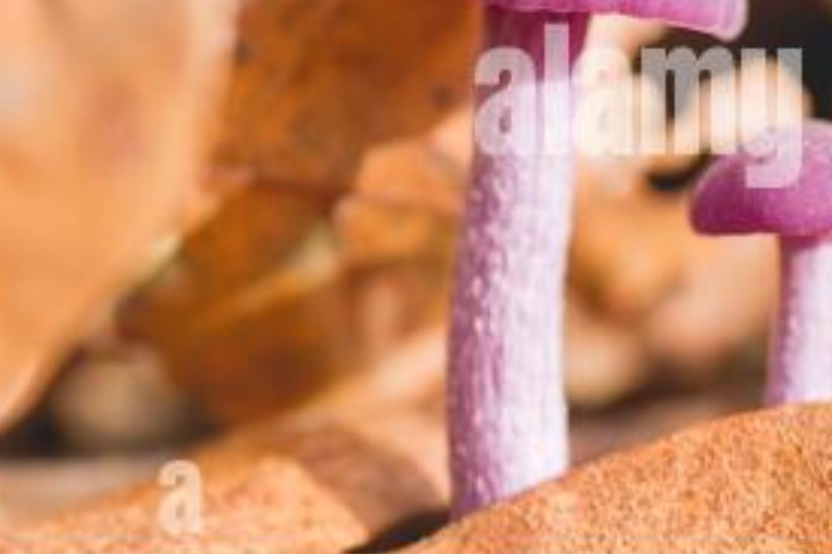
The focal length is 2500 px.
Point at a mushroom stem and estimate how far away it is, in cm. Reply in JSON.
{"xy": [515, 261], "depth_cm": 19.3}
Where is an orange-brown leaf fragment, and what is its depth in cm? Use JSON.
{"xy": [709, 497], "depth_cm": 17.8}
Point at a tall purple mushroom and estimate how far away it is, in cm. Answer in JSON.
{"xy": [527, 164], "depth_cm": 19.3}
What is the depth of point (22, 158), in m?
0.203
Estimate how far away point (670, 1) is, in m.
0.178
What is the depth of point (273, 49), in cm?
21.6
